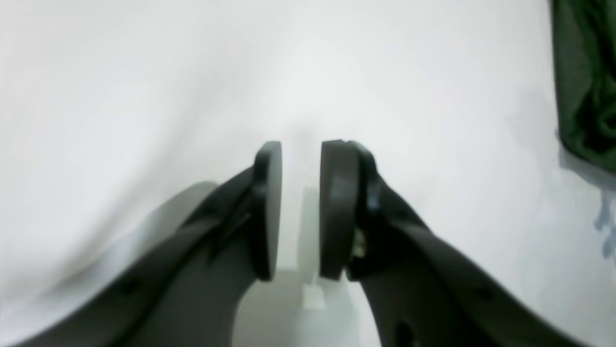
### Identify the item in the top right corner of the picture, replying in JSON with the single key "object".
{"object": "dark green item that looks like fabric"}

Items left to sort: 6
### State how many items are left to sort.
6 items

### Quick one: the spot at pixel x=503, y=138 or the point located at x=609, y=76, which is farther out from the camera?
The point located at x=609, y=76

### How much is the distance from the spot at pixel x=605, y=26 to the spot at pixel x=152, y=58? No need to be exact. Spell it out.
Thirty-five centimetres

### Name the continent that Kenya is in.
Africa

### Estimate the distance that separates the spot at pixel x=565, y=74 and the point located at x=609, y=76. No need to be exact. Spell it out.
Four centimetres

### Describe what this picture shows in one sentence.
A dark two-fingered gripper is held open over a plain white surface, with a piece of dark green material at the upper right edge.

